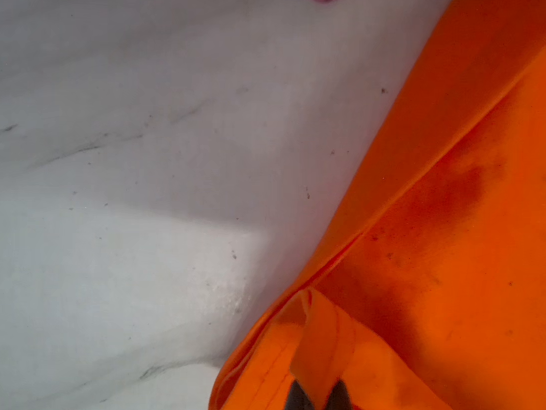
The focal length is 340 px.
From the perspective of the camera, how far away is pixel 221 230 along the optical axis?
5.47 inches

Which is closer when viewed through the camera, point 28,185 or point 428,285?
point 428,285

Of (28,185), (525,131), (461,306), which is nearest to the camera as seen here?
(525,131)

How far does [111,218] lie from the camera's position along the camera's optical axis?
143 mm

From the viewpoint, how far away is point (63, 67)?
132 mm

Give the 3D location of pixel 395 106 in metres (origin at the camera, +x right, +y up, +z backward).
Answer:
(0.044, 0.033, -0.116)

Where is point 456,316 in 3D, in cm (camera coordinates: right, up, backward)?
(7.4, -4.2, -12.5)

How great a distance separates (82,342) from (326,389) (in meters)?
0.121

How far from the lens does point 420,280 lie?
12.3 centimetres

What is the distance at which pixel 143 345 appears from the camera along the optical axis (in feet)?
0.514

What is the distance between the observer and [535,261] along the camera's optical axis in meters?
0.116

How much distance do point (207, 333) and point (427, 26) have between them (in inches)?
5.60

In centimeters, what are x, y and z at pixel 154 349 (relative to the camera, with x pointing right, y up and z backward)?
(-5.0, -5.9, -15.6)

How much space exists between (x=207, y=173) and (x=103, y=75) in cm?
4.7

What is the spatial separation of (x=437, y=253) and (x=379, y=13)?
0.270 ft

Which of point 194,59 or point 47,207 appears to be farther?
point 47,207

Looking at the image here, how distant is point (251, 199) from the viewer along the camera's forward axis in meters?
0.134

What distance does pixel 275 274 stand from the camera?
0.141 meters

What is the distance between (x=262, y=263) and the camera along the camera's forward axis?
0.140 meters

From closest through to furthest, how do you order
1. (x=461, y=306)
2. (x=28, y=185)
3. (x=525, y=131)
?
(x=525, y=131) → (x=461, y=306) → (x=28, y=185)

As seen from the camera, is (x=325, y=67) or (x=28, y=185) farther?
(x=28, y=185)

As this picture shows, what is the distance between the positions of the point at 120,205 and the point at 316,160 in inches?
3.06

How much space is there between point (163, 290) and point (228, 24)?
0.328 ft
